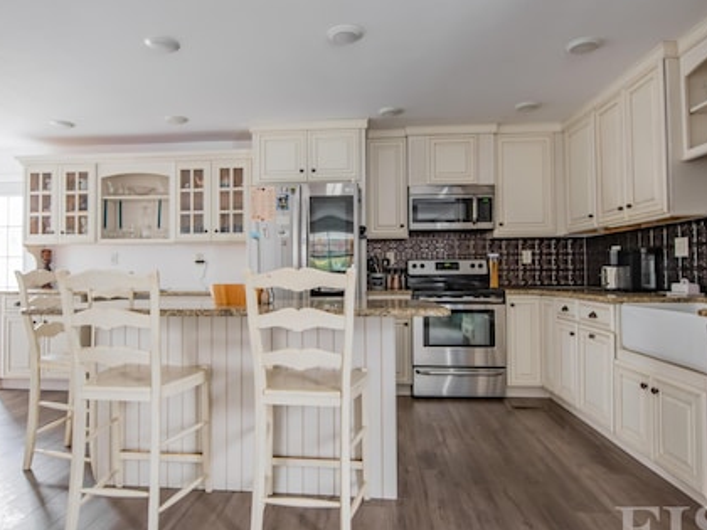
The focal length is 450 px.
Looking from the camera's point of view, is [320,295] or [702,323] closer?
[702,323]

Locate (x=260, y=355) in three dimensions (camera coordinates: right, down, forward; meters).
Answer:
(-0.35, 0.34, 1.67)

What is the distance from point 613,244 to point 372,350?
294 cm

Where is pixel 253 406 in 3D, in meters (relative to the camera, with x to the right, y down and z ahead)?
(-0.48, 0.69, 2.15)

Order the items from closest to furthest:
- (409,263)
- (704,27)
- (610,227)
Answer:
(704,27) < (610,227) < (409,263)

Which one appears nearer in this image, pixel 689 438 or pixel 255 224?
pixel 689 438

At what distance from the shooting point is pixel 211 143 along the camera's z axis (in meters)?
4.69

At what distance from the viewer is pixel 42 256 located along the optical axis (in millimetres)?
4628

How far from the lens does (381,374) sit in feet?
6.78

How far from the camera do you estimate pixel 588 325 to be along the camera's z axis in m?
3.03

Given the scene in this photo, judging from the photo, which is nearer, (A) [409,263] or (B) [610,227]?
(B) [610,227]

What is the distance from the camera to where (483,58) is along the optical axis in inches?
113

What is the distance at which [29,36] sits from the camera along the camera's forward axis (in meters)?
2.57

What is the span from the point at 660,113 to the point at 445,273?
2094 millimetres

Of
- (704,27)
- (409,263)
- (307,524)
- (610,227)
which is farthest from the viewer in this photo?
(409,263)

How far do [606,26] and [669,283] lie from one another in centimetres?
184

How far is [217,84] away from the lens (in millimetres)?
3250

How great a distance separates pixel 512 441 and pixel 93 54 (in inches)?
139

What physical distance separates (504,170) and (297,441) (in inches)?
125

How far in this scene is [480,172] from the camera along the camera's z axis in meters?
4.17

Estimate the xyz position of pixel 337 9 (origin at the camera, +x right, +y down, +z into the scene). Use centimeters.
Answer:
(-8, -130, 233)

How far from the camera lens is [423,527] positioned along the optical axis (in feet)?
5.97

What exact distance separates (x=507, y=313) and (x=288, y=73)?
257 centimetres
